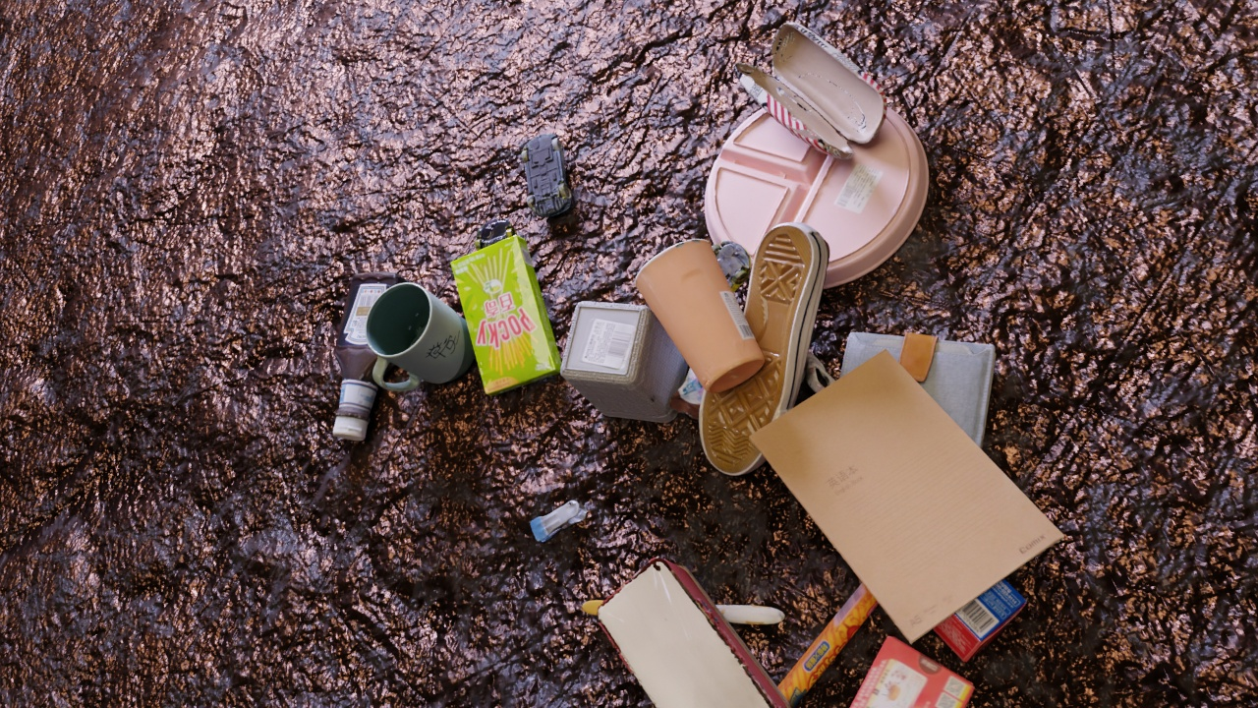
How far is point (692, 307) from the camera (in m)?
0.764
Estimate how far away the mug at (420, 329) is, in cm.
97.8
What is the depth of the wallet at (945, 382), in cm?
81.0
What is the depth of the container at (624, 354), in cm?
87.9
